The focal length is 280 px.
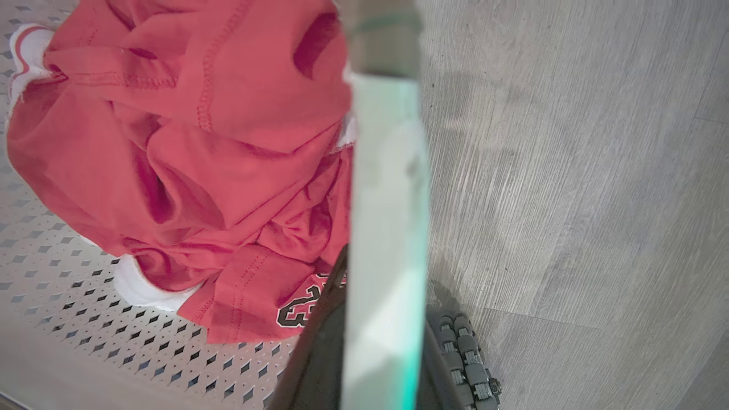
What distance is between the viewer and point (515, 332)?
0.440 meters

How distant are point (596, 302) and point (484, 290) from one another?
0.548 feet

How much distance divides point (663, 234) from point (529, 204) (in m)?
0.193

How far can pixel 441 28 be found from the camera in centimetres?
36.3

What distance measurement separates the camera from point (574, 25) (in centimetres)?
34.1

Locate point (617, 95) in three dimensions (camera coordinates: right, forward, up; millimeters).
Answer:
(336, 350, 140)

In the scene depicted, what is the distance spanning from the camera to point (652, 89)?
34.3 centimetres

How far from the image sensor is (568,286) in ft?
1.351

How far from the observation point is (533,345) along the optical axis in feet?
1.445

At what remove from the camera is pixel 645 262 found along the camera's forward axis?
0.383 m

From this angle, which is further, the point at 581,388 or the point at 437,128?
the point at 581,388

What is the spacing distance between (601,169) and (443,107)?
232mm

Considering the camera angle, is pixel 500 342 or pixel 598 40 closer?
pixel 598 40

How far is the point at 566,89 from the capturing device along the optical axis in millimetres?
357

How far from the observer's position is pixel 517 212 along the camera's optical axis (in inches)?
15.77

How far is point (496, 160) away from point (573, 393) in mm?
422

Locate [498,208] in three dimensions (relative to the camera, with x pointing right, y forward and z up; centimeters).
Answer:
(19.9, 40.3, -0.8)

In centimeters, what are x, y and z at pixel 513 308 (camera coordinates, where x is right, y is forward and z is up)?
(23.9, 43.2, -16.6)

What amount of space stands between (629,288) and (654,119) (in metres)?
0.242

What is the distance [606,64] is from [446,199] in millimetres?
267

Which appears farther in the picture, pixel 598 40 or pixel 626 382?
pixel 626 382
